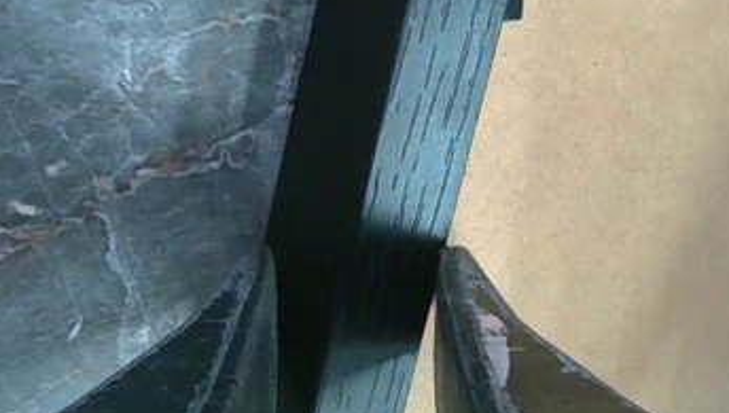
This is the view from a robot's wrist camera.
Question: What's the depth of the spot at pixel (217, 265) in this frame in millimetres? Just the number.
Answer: 153

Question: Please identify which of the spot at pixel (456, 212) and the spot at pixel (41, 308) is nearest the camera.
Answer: spot at pixel (41, 308)

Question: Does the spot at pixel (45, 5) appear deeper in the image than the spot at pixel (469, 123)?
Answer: No

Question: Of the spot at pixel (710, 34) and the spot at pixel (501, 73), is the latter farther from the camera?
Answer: No

